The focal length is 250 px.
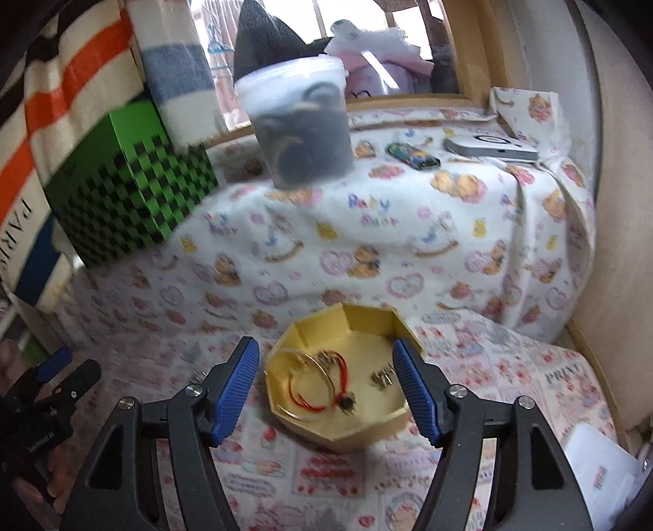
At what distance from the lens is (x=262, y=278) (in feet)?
0.77

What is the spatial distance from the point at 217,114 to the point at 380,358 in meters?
0.29

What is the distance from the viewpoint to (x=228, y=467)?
0.15 m

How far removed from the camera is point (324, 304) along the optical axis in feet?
0.82

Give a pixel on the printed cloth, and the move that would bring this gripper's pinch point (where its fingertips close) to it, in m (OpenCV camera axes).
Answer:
(407, 245), offset (0.065, -0.061, 0.068)

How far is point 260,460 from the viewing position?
155mm

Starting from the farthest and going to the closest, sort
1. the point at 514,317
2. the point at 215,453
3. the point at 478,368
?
1. the point at 514,317
2. the point at 478,368
3. the point at 215,453

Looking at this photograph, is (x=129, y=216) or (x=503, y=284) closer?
(x=129, y=216)

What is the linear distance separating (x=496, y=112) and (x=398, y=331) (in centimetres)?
28.9

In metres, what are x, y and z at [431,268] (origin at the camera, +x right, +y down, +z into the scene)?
(0.095, -0.007, 0.214)

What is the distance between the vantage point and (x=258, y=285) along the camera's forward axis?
0.783 ft

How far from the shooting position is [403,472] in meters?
0.13

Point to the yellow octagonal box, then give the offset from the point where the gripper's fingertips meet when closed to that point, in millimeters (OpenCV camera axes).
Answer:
(359, 322), offset (30, 9, 107)

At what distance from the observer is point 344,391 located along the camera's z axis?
19.4cm

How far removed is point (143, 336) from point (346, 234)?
0.34m

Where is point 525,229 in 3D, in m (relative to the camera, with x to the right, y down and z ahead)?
(0.174, -0.041, 0.166)

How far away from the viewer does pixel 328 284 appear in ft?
0.77

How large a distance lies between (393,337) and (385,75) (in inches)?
13.68

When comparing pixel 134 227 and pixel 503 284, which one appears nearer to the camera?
pixel 134 227
